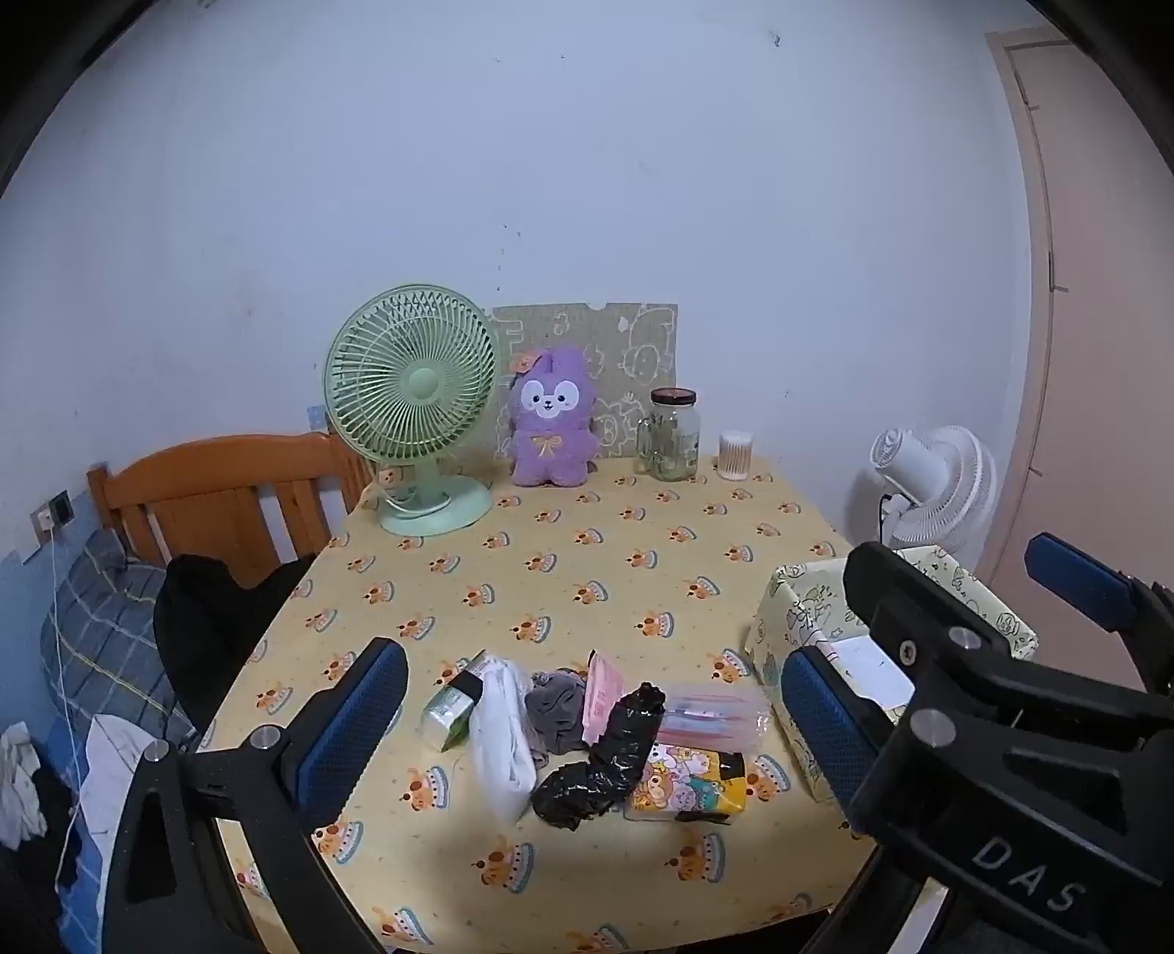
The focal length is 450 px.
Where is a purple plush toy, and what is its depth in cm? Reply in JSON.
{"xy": [552, 398], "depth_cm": 68.7}
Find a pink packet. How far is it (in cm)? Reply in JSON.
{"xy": [605, 684], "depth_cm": 31.8}
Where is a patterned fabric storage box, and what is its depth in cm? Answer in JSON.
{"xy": [808, 588], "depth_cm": 32.8}
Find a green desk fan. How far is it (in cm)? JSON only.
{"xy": [409, 369], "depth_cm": 45.1}
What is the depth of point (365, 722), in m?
0.08
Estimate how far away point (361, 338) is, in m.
0.42
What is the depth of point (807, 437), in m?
0.85
